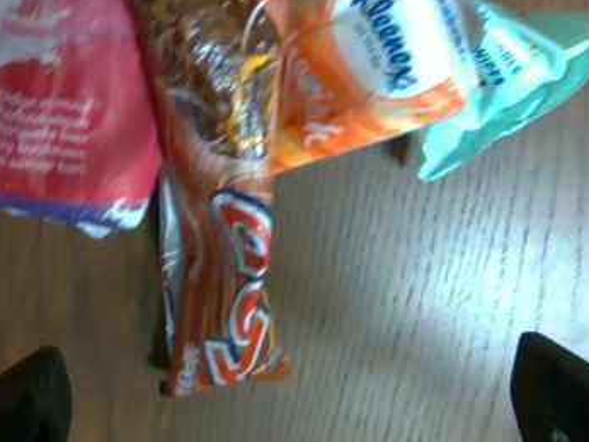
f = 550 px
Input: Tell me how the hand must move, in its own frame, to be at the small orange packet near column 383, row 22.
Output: Right: 2.7 centimetres, up: 5.0 centimetres and forward: 7.8 centimetres.
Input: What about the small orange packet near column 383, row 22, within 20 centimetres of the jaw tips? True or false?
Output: True.
